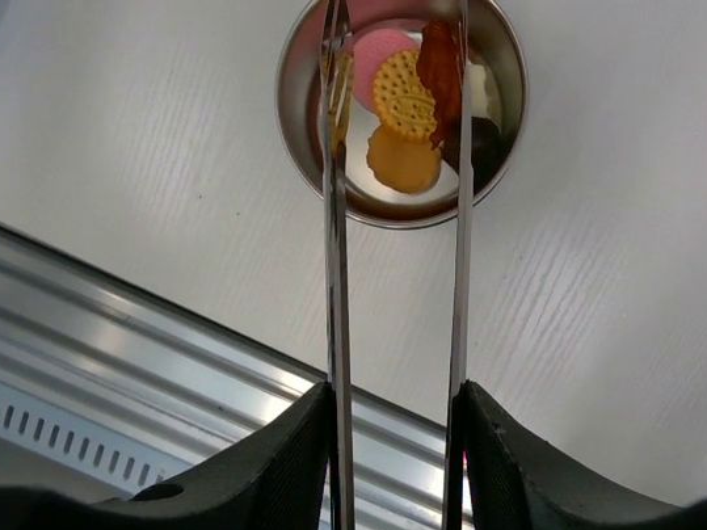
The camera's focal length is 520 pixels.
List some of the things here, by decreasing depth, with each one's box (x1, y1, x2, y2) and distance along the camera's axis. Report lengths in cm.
1. orange toy food: [367, 126, 441, 194], 28.2 cm
2. pink round toy: [353, 29, 418, 112], 27.5 cm
3. orange toy food: [373, 50, 437, 143], 26.9 cm
4. dark brown toy food: [442, 118, 504, 193], 26.9 cm
5. orange toy food: [416, 20, 466, 147], 25.8 cm
6. metal bowl: [275, 0, 527, 228], 25.4 cm

